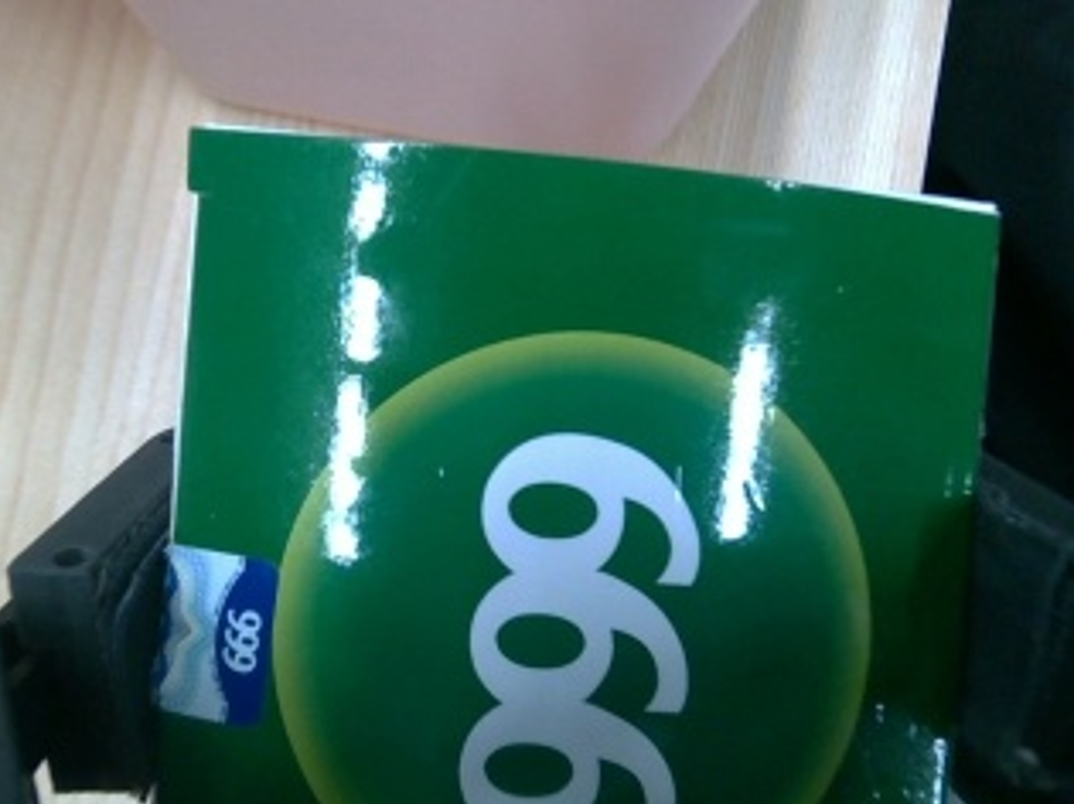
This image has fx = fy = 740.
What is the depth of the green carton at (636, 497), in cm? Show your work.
Actual size ≈ 7.8 cm
Edges: (180, 470), (966, 517)
Size in the image = √((966 − 180)² + (517 − 470)²) = 787 px
Distance = focal length × actual size / size in the image = 740 × 7.8 / 787 = 7.3 cm
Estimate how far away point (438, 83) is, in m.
0.187
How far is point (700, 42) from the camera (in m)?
0.155
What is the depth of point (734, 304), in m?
0.071
